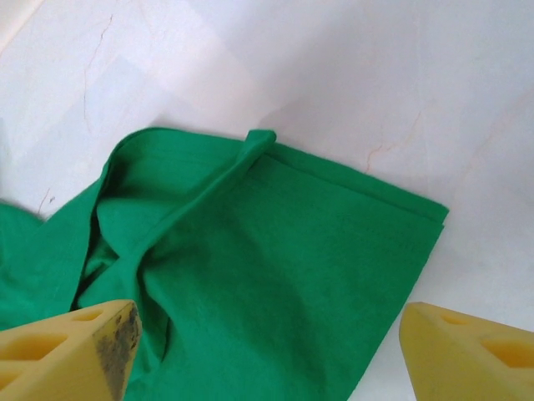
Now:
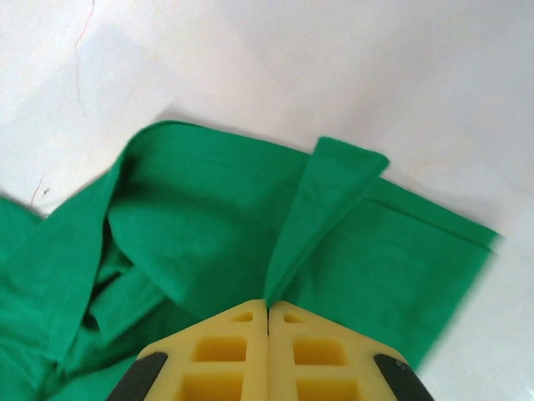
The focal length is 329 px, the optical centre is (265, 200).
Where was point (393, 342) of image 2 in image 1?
[351, 317]
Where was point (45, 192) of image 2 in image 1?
[51, 200]
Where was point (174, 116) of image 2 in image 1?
[161, 124]
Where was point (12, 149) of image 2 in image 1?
[28, 165]
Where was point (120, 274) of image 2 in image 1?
[106, 266]
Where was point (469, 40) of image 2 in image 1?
[413, 36]
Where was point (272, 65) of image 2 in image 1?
[245, 73]
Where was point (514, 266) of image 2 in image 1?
[466, 237]
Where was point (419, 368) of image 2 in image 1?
[379, 344]
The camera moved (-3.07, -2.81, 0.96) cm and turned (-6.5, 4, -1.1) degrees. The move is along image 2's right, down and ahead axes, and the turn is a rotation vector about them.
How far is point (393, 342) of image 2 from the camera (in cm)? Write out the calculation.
Match in image 1: (351, 317)
Lens distortion: small
Without the rotation = (351, 317) rotated by (6.5, -4, 1.1) degrees = (323, 276)
Disparity in x = 323 − 393 = -70 px
Pixels from centre = 323 − 265 = 58 px
Depth = (focal length × move right − pixels from centre × move ahead) ÷ disparity = (329 × (-3.07) − 58 × 0.96) ÷ (-70) = (-1010.03 − 55.68) ÷ (-70) = -1065.71 ÷ (-70) = 15.2 cm
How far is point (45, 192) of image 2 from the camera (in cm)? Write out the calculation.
Match in image 1: (51, 200)
Lens distortion: small
Without the rotation = (51, 200) rotated by (6.5, -4, 1.1) degrees = (15, 157)
Disparity in y = 157 − 192 = -35 px
Pixels from centre = 157 − 200 = -43 px
Depth = (focal length × move down − pixels from centre × move ahead) ÷ disparity = (329 × (-2.81) − (-43) × 0.96) ÷ (-35) = (-924.49 − (-41.28)) ÷ (-35) = -883.21 ÷ (-35) = 25.2 cm
